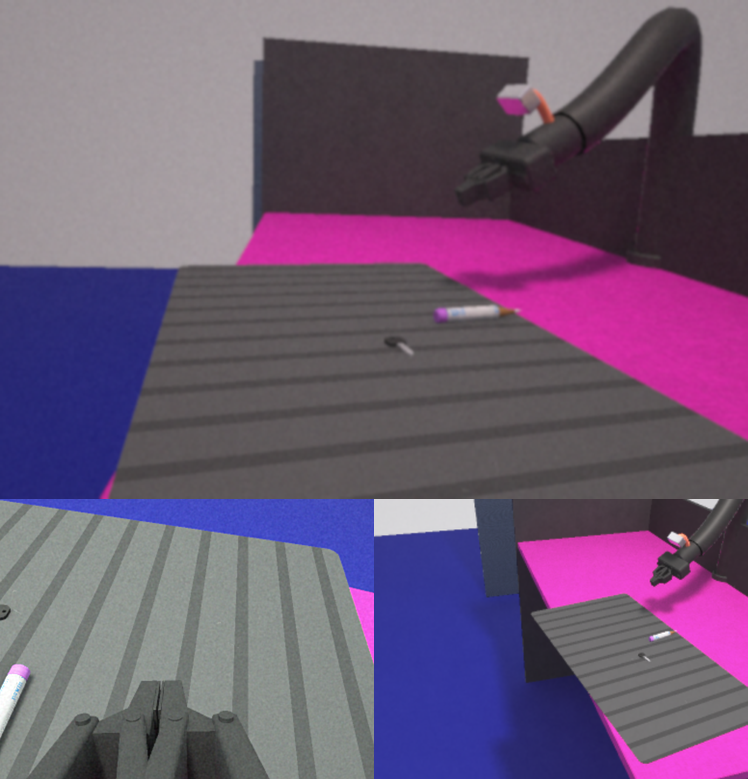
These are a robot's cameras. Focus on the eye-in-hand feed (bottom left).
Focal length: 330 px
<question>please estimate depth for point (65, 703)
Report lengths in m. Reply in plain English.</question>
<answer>Point (65, 703) appears at a camera distance of 0.260 metres.</answer>
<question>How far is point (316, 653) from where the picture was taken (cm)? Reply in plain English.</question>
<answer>Along the camera's viewing axis, point (316, 653) is 32.1 centimetres out.</answer>
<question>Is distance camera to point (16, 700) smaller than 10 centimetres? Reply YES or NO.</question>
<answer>NO</answer>
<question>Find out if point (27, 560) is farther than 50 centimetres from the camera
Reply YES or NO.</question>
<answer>NO</answer>
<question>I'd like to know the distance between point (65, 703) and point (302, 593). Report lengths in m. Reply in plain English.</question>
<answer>The direct distance between point (65, 703) and point (302, 593) works out to 0.280 metres.</answer>
